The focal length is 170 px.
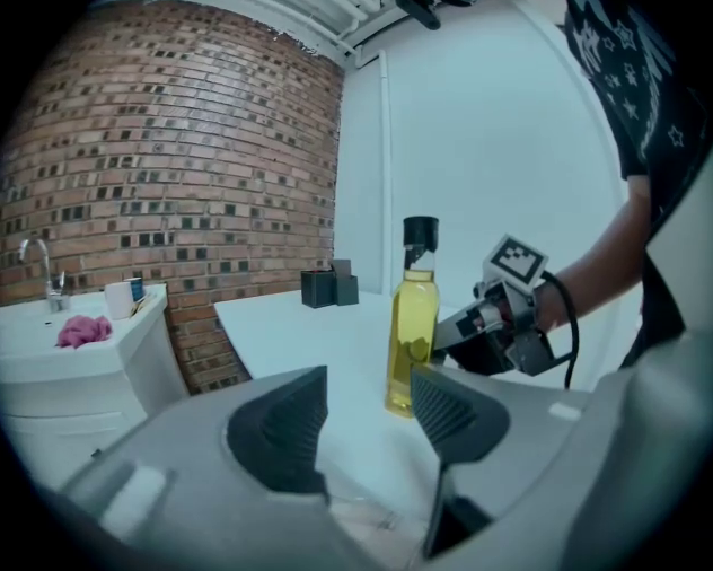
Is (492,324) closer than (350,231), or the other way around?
(492,324)

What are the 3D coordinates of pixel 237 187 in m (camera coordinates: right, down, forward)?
(-0.507, -0.411, 0.580)

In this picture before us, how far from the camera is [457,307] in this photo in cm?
56.9

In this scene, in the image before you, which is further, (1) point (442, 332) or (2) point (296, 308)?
(2) point (296, 308)

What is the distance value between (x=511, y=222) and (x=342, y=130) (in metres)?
1.084

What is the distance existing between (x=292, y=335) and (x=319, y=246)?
2.199 feet

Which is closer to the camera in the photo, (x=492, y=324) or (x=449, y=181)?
(x=492, y=324)

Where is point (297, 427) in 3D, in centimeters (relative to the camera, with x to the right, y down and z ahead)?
(-2.8, 6.7, 6.5)

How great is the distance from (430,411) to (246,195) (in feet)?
2.875

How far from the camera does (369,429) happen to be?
0.481 ft

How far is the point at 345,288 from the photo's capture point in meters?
0.575

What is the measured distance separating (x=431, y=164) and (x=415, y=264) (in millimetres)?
695

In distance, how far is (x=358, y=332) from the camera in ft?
1.268

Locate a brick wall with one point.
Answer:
[164,143]

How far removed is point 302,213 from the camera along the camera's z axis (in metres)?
0.829

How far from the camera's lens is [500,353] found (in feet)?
0.523

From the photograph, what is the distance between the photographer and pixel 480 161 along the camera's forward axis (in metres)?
0.445

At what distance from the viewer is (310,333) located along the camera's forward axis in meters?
0.368
